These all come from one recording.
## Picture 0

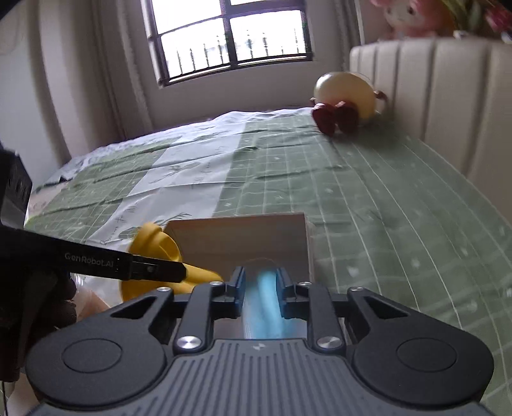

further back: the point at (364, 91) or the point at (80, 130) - The point at (80, 130).
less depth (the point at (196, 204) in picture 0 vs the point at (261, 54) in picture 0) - The point at (196, 204) in picture 0.
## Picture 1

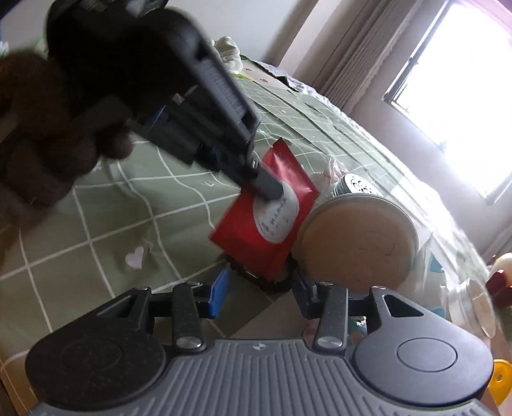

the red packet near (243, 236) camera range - 16.4 cm.
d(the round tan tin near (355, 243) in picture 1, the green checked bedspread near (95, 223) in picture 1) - 19.9 cm.
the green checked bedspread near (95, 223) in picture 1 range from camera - 15.2 cm.
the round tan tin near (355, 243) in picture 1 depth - 17.0 cm.
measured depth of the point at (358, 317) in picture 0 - 7.0 cm.
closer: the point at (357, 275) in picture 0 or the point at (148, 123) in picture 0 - The point at (357, 275) in picture 0.
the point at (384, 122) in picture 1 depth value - 182.8 cm.
